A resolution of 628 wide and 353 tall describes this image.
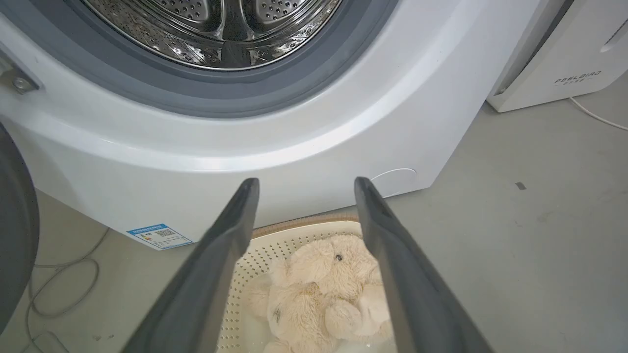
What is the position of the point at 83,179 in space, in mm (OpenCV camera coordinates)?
(-290, 10, 296)

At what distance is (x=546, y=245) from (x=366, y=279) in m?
0.41

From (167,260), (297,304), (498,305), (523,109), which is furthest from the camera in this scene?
(523,109)

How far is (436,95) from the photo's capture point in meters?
0.30

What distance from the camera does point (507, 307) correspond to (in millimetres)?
404

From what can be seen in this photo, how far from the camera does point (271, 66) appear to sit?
322 millimetres

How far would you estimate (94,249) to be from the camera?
56.1 cm

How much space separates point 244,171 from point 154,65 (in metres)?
0.17

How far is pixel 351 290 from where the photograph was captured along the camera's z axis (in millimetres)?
332

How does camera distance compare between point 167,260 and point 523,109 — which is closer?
point 167,260

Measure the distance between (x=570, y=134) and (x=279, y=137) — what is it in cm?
78.1

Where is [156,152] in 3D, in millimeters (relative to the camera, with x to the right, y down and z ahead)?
(-198, -25, 304)

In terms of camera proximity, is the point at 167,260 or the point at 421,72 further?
the point at 167,260

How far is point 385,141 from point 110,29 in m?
0.37

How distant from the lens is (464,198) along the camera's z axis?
1.745ft

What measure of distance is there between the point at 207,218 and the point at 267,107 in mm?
256

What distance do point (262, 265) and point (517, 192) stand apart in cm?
57.9

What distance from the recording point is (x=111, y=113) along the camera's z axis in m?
0.26

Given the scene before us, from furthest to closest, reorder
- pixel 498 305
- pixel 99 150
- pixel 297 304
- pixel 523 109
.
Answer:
1. pixel 523 109
2. pixel 498 305
3. pixel 297 304
4. pixel 99 150

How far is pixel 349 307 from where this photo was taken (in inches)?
12.53

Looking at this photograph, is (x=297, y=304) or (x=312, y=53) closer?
(x=312, y=53)

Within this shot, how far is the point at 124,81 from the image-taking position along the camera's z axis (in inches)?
9.06

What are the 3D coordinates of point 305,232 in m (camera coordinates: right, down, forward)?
(-0.009, 0.100, 0.392)
